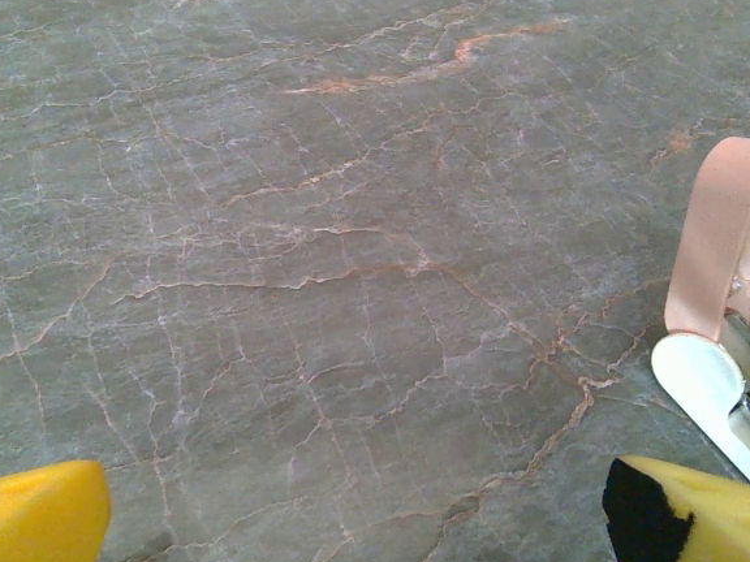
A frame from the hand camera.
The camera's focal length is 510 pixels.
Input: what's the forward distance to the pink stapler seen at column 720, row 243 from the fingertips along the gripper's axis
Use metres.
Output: 0.063
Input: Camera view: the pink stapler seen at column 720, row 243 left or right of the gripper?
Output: right
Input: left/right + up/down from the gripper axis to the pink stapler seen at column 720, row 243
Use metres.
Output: right: 0.099 / up: 0.025
